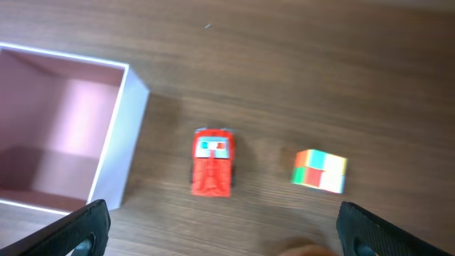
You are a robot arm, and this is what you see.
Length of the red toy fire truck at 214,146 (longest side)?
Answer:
Looks like 89 mm.
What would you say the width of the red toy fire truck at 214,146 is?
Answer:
Around 50 mm, I'd say.
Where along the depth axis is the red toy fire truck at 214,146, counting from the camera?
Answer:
About 297 mm.
